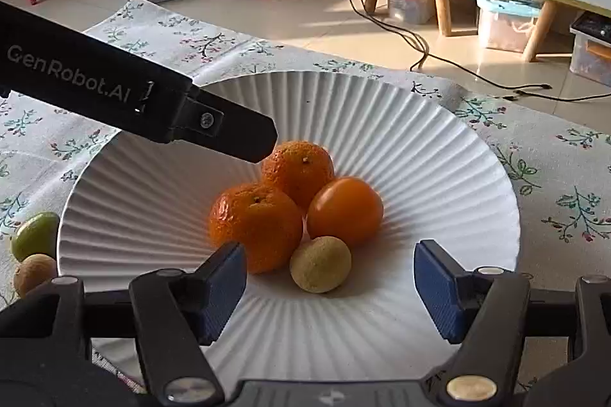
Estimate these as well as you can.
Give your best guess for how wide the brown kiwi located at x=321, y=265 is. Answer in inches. 1.1 inches.
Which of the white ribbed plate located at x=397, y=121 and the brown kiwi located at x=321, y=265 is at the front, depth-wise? The brown kiwi.
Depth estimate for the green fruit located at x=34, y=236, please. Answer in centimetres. 21.2 centimetres.
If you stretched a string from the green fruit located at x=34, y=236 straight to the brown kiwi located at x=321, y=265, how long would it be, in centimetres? 15.2 centimetres.
